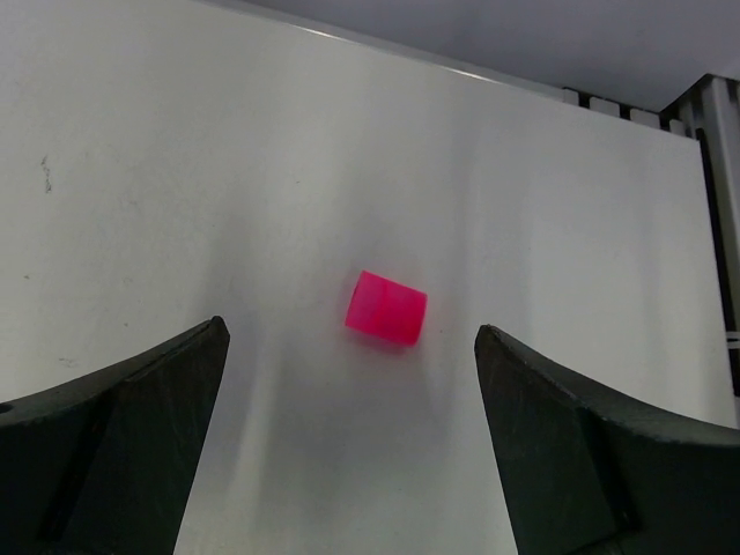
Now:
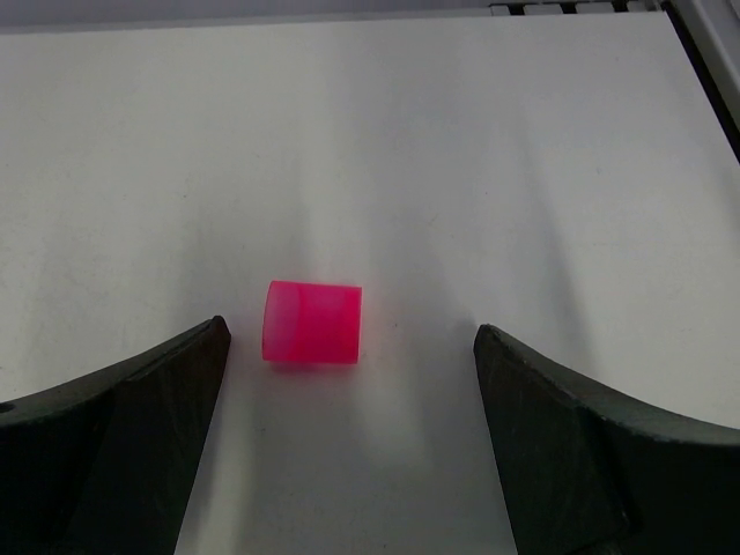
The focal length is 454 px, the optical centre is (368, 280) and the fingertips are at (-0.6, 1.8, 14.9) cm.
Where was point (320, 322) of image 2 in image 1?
[395, 310]
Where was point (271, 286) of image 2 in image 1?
[362, 273]
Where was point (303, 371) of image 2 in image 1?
[368, 344]
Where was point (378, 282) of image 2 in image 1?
[441, 294]
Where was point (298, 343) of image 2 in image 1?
[376, 320]
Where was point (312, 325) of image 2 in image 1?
[388, 311]
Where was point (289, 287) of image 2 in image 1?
[376, 279]
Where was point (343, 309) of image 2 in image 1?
[413, 306]
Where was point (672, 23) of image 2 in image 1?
[701, 153]
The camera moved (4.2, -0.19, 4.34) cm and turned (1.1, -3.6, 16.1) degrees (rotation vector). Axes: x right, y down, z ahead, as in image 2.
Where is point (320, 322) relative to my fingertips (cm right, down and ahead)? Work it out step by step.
In image 1: (395, 310)
Lens distortion: small
Without the rotation = (395, 310) rotated by (-1.1, 3.6, -16.1) degrees = (432, 306)
Parallax in x = 432 − 320 = 112 px
Pixels from centre = 432 − 368 = 64 px
Depth = (focal length × move right − pixels from centre × move ahead) / parallax = (454 × 4.2 − 64 × 4.34) / 112 = (1906.8 − 277.76) / 112 = 1629.04 / 112 = 14.5 cm
Right of the camera = (x − centre x) × depth / focal length = (320 − 368) × 14.5 / 454 = -1.5 cm
Down from the camera = (y − centre y) × depth / focal length = (322 − 280) × 14.5 / 454 = 1.3 cm
From the fingertips = (right, down, depth) − fingertips = (-1.5, 1.3, 14.5) − (-0.6, 1.8, 14.9) = (-0.9, -0.5, -0.4) cm
Between the fingers? yes
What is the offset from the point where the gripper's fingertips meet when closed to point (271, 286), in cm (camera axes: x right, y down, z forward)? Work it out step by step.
In image 1: (362, 273)
Lens distortion: small
Without the rotation = (362, 273) rotated by (-1.1, 3.6, -16.1) degrees = (390, 280)
Parallax in x = 390 − 271 = 119 px
Pixels from centre = 390 − 368 = 22 px
Depth = (focal length × move right − pixels from centre × move ahead) / parallax = (454 × 4.2 − 22 × 4.34) / 119 = (1906.8 − 95.48) / 119 = 1811.32 / 119 = 15.2 cm
Right of the camera = (x − centre x) × depth / focal length = (271 − 368) × 15.2 / 454 = -3.2 cm
Down from the camera = (y − centre y) × depth / focal length = (286 − 280) × 15.2 / 454 = 0.2 cm
From the fingertips = (right, down, depth) − fingertips = (-3.2, 0.2, 15.2) − (-0.6, 1.8, 14.9) = (-2.6, -1.6, 0.3) cm
Between the fingers? maybe
